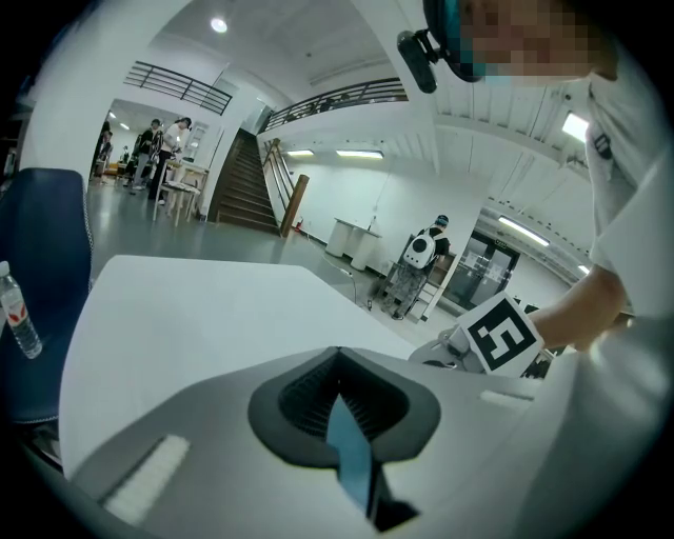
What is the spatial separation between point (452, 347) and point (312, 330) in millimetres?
254

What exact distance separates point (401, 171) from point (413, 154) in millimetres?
421

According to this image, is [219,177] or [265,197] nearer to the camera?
[219,177]

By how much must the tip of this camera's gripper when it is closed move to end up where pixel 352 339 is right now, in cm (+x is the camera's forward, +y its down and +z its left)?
(23.1, 10.8, -2.8)

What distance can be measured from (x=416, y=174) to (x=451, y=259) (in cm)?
183.0

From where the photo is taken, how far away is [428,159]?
2.526 meters

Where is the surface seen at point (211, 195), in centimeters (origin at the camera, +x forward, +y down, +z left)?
(178.6, -103.2, 176.5)

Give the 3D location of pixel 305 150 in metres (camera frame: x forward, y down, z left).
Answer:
(3.734, -3.247, 0.837)

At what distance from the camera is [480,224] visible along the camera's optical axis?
3382 millimetres

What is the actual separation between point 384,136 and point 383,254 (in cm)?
233.2

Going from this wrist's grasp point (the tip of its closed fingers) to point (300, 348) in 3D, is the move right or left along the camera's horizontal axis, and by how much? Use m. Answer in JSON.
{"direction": "left", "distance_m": 0.071}

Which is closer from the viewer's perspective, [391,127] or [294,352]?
[294,352]

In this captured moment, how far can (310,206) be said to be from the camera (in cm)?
430.8

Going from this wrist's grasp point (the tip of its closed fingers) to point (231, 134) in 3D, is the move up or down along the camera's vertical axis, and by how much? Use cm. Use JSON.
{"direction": "up", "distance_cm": 199.9}

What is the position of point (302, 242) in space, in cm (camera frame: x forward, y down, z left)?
(321.7, -53.1, 69.6)

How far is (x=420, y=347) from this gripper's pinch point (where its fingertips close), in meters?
0.148

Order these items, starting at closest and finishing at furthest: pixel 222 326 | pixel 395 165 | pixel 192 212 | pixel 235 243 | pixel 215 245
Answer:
pixel 222 326, pixel 215 245, pixel 235 243, pixel 192 212, pixel 395 165

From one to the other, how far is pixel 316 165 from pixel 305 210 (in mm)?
1384

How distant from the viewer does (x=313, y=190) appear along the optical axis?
4.245m

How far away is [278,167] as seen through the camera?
3421 millimetres

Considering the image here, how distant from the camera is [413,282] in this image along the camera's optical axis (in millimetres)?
2202

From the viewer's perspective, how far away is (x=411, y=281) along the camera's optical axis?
7.280 feet

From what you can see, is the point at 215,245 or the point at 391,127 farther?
the point at 391,127

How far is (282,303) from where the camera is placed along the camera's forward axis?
0.361m

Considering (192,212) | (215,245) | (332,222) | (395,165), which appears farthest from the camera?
(332,222)

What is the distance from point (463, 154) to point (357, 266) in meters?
2.740

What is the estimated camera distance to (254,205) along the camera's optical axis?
288.0 cm
